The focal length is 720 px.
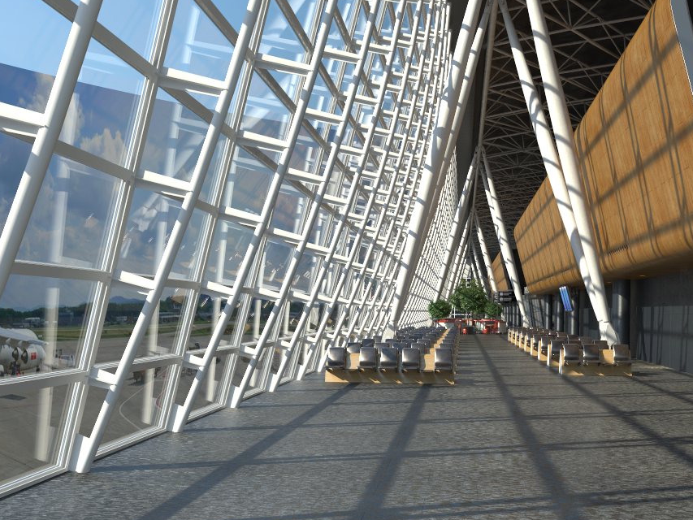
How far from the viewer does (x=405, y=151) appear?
29310mm

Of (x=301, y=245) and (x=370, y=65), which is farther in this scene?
(x=370, y=65)

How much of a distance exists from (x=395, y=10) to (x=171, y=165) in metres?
13.2

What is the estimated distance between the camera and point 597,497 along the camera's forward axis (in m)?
6.71

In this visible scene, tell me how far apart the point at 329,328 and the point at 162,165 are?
14.1 meters

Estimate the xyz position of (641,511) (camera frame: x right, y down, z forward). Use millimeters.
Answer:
(2647, 2250, 6239)

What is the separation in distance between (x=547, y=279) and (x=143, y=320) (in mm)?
35100

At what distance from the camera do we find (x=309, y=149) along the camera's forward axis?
1503cm

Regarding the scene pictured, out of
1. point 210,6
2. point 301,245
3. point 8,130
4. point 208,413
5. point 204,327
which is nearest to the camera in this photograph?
point 8,130

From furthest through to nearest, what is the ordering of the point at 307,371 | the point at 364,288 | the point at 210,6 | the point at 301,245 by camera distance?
1. the point at 364,288
2. the point at 307,371
3. the point at 301,245
4. the point at 210,6

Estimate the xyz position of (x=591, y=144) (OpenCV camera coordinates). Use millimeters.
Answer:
(7488, -3498, 22366)

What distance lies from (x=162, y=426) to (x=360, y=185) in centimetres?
1202

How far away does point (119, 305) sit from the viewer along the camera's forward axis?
833 cm

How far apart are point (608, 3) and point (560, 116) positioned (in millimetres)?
17975

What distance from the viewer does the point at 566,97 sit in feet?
171

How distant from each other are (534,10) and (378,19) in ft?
23.9

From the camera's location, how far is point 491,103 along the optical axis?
175 feet

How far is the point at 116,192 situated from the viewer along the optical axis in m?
7.74

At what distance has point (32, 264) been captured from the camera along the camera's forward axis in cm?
641

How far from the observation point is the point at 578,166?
23851 millimetres

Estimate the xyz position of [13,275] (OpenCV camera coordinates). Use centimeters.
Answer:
(-292, 14, 629)

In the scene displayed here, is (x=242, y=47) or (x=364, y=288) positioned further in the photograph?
(x=364, y=288)

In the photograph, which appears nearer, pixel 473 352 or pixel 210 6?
pixel 210 6
